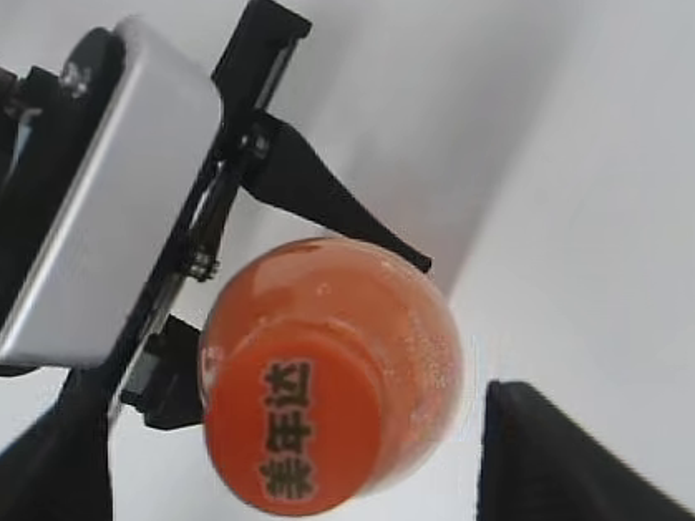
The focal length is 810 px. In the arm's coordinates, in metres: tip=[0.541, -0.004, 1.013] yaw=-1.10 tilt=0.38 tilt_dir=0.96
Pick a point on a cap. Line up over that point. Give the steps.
Cap: at (294, 420)
Going straight down, the gripper lands at: (303, 438)
Offset right in the picture ~ -0.001 m
Offset up in the picture ~ 0.003 m
Picture right, in the arm's axes = (cos(yaw), sin(yaw)) = (cos(-1.10), sin(-1.10)) = (0.454, -0.891)
Picture up, in the arm's axes = (-sin(yaw), cos(yaw)) = (0.891, 0.454)
Move = offset right * picture right + offset up * picture up = -0.001 * (0.454, -0.891) + 0.003 * (0.891, 0.454) = (0.002, 0.002) m
Target = tip + move = (0.541, -0.004) + (0.002, 0.002) = (0.543, -0.002) m
Distance to move = sqrt(0.002**2 + 0.002**2) = 0.003 m
Already lined up (within 0.02 m)? 0.003 < 0.02, so yes
